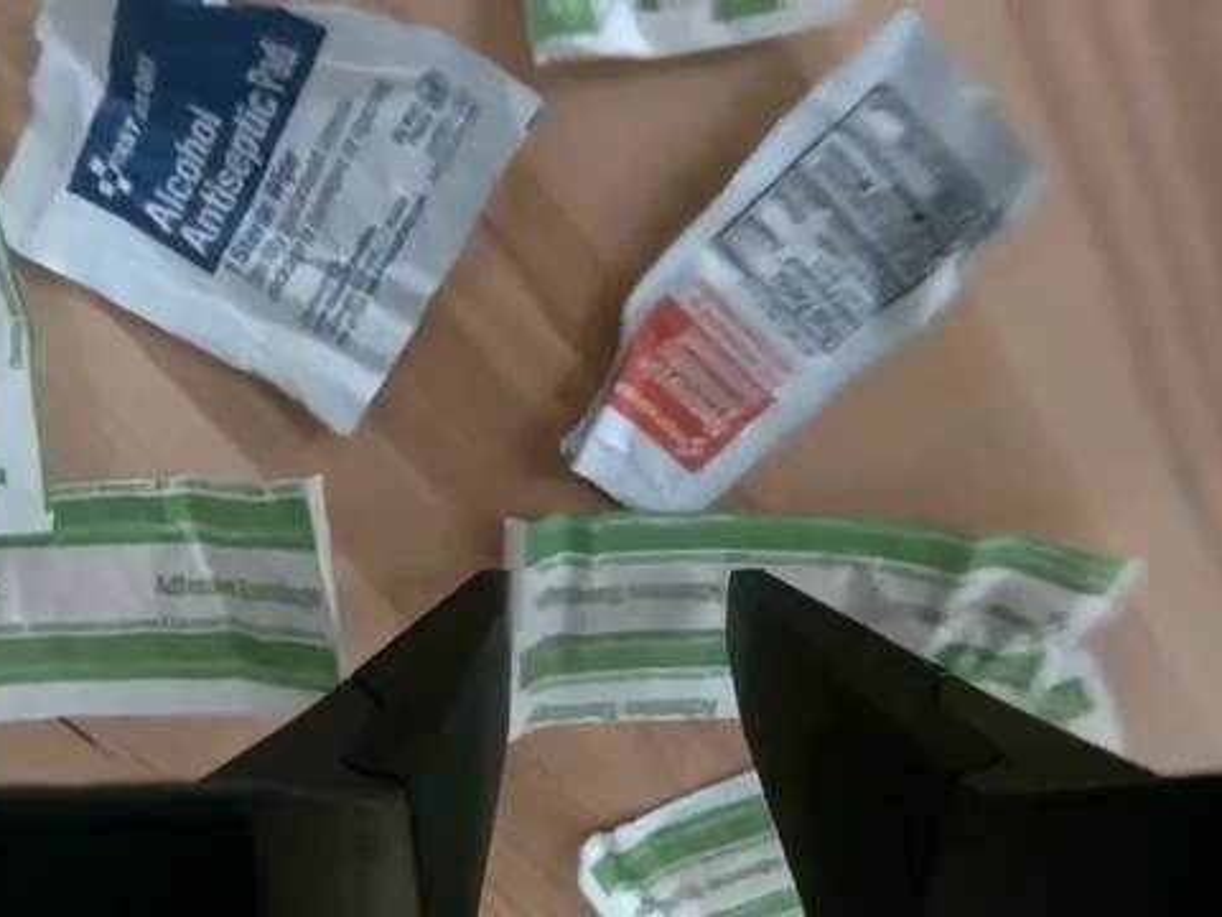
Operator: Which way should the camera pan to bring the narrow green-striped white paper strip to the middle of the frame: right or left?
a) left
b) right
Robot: b)
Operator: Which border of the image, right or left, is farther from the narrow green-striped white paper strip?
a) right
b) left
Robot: b)
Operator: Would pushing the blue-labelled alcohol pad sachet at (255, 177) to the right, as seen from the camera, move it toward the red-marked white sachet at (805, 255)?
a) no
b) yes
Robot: b)
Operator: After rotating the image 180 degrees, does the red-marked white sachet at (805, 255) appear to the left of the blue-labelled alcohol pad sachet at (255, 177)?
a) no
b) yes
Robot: b)
